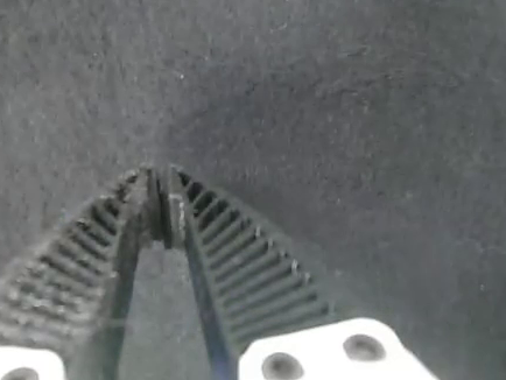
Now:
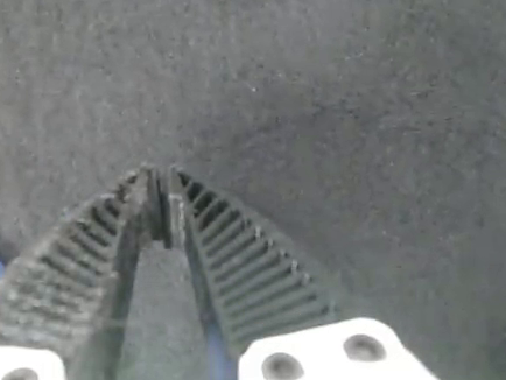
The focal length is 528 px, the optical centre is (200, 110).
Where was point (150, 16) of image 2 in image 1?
[72, 21]
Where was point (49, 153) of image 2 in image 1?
out of view
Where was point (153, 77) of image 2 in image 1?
[83, 81]
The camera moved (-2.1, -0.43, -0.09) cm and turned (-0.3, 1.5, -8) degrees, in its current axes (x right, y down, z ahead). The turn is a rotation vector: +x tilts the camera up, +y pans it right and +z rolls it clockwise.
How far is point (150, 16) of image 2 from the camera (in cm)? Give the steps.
Same point in image 1: (72, 21)
Lens distortion: small
Corrected for the turn = (72, 21) rotated by (0.3, -1.5, 8) degrees = (71, 0)
Shift in x = 71 − 150 = -79 px
Pixels from centre = 71 − 200 = -129 px
Depth = (focal length × move right − pixels from centre × move ahead) ÷ shift = (528 × (-2.1) − (-129) × (-0.09)) ÷ (-79) = (-1108.8 − 11.61) ÷ (-79) = -1120.41 ÷ (-79) = 14.2 cm
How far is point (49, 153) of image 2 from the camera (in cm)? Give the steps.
Same point in image 1: out of view, so can't triangulate
Estimated depth ≈ 14.2 cm
